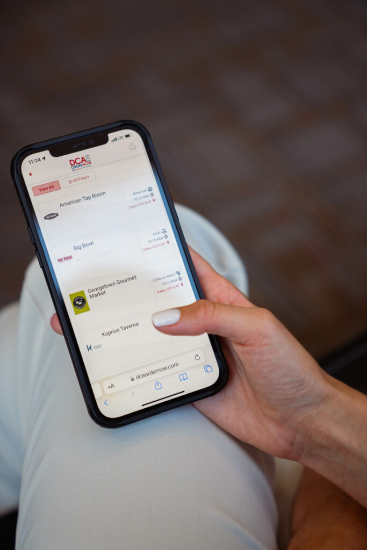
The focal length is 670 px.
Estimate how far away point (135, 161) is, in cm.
33.8
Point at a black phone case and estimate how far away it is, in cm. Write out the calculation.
Pixel: (55, 285)
Opposite edges: (64, 136), (147, 415)
Span in the image = sqrt((147 - 64)**2 + (415 - 136)**2) = 291 px
Actual span ~ 14.0 cm
Distance = focal length * actual span / span in the image = 670 * 14.0 / 291 = 32.2 cm
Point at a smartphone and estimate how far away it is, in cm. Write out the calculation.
Pixel: (115, 270)
Opposite edges: (73, 134), (159, 411)
Span in the image = sqrt((159 - 73)**2 + (411 - 134)**2) = 290 px
Actual span ~ 14.1 cm
Distance = focal length * actual span / span in the image = 670 * 14.1 / 290 = 32.6 cm
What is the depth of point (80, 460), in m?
0.307
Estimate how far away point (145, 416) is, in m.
0.317
